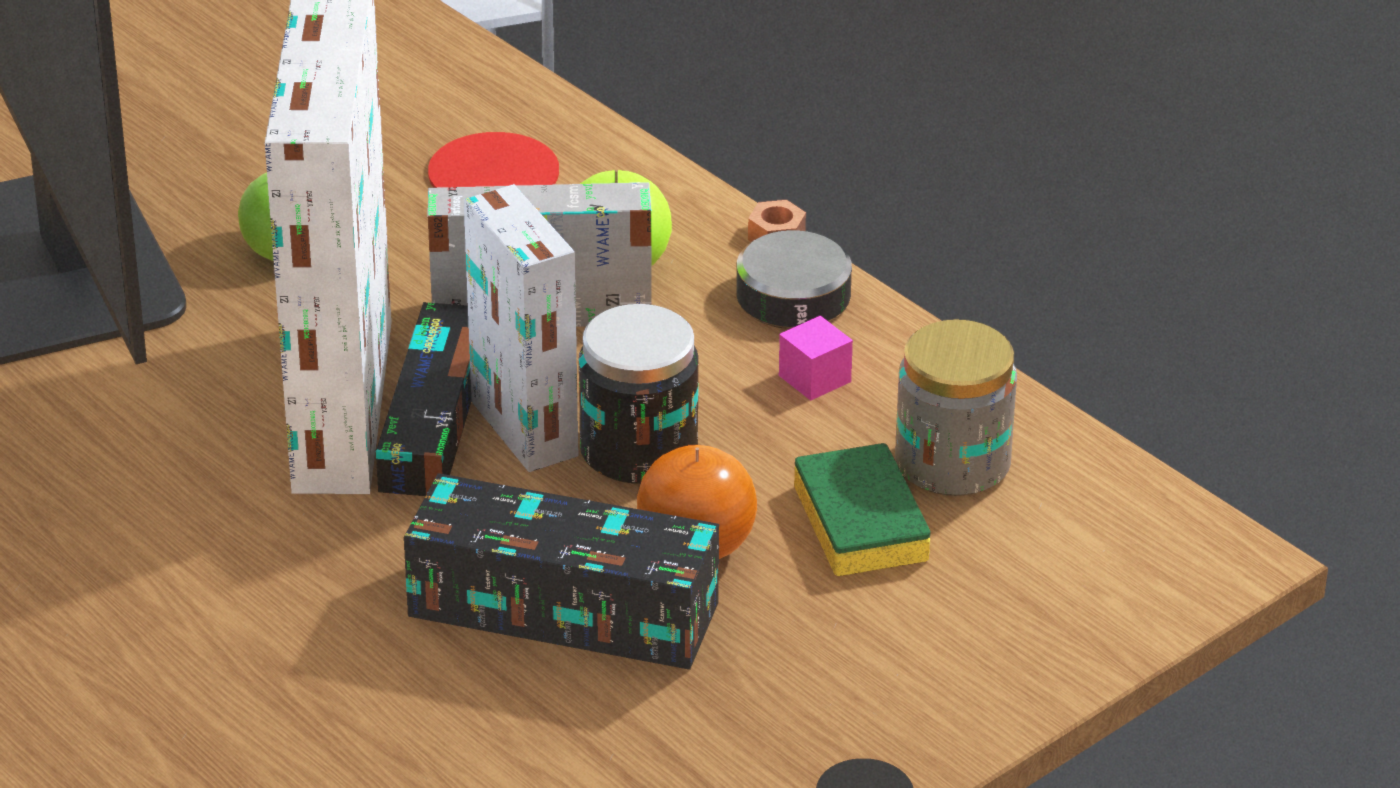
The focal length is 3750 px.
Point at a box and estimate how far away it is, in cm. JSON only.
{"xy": [329, 243], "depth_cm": 247.2}
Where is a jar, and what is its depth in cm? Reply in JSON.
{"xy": [955, 407], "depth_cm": 255.1}
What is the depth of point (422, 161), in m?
2.932
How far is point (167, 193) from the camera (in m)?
2.894
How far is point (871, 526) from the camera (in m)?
2.535
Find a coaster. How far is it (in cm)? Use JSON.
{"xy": [493, 162], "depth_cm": 292.4}
